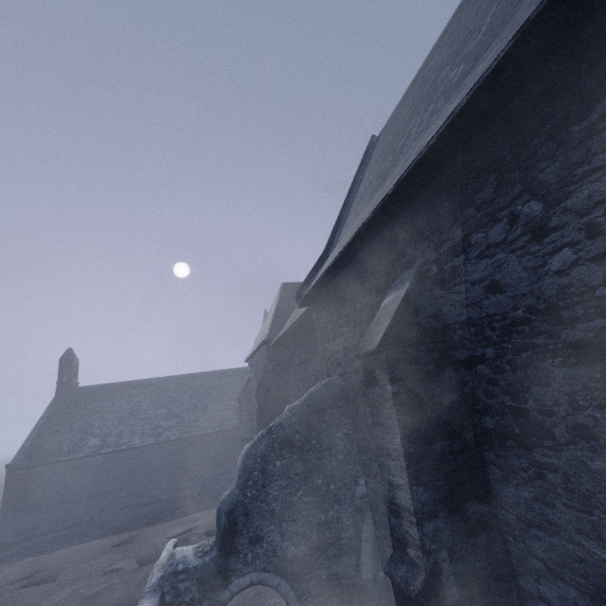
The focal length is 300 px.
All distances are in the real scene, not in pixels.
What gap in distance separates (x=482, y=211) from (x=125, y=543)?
54.3 ft

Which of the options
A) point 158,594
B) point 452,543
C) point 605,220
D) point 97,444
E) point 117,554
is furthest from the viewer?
point 97,444

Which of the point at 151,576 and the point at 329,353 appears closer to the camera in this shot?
the point at 151,576

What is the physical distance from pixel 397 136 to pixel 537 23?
18.5 ft

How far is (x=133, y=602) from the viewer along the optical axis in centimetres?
795

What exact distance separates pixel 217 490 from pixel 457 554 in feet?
60.4

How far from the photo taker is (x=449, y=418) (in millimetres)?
3771

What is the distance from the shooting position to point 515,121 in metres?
3.05

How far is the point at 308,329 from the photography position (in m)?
11.2

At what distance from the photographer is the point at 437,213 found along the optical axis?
13.4 feet

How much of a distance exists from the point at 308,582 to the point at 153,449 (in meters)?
24.5

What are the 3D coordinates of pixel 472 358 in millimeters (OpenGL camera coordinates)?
(2070, -674, -3689)

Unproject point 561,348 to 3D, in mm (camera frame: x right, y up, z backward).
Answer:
(2367, -421, -2779)

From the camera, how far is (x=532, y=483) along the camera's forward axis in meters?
3.09

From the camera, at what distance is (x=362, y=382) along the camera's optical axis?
630 centimetres

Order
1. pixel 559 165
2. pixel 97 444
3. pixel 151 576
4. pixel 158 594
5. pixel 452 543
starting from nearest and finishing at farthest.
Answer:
pixel 559 165, pixel 452 543, pixel 158 594, pixel 151 576, pixel 97 444

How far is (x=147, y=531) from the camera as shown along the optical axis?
43.1ft

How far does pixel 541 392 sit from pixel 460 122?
114 inches

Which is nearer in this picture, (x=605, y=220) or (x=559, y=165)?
(x=605, y=220)

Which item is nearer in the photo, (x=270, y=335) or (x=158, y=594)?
(x=158, y=594)

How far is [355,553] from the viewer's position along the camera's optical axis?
19.6 ft

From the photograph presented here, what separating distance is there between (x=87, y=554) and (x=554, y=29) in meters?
18.4

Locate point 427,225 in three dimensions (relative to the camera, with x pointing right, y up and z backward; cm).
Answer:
(176, 109, -429)
